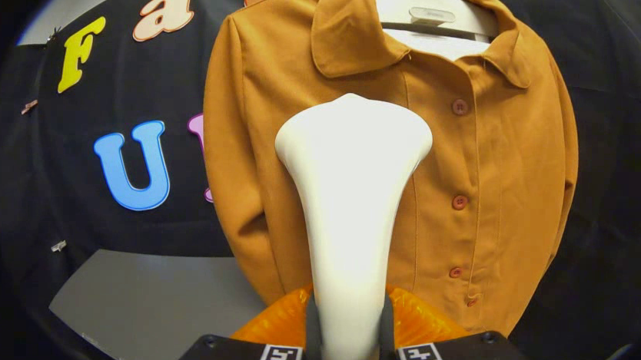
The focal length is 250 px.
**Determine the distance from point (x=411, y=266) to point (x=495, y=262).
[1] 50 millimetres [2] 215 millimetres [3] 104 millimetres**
3

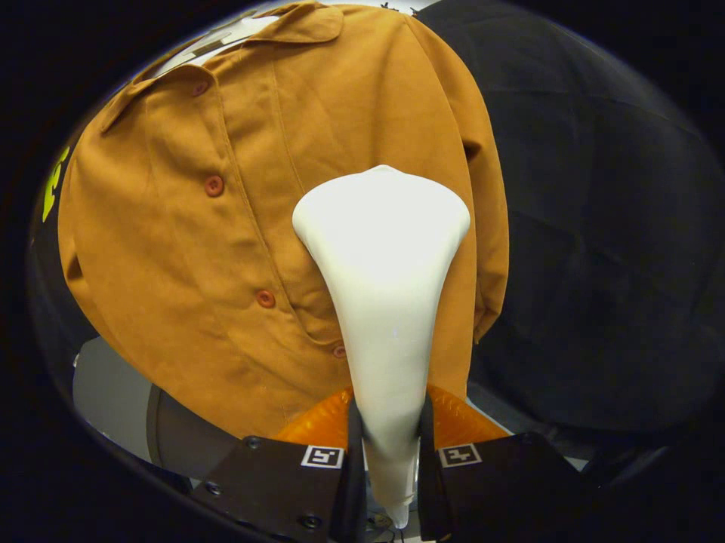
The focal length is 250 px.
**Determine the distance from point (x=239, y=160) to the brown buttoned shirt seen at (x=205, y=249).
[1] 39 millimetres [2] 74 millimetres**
2

